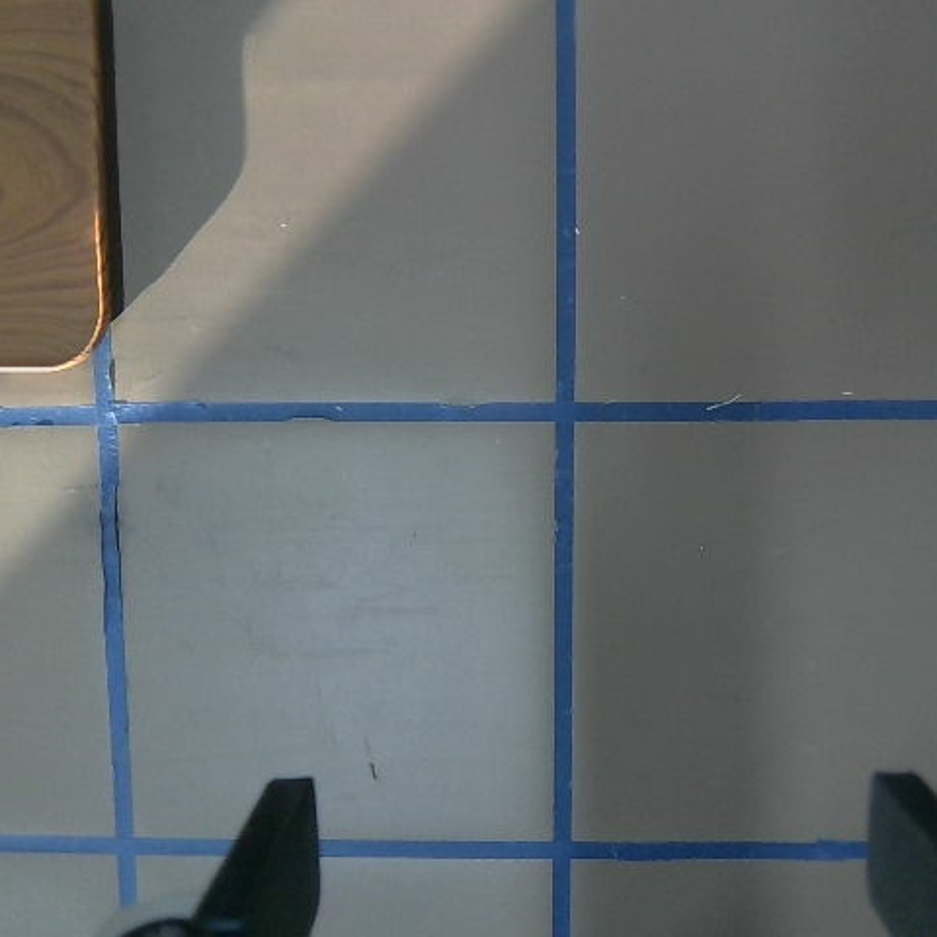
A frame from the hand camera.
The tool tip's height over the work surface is 316 mm.
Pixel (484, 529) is 0 mm above the work surface.
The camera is 470 mm above the work surface.
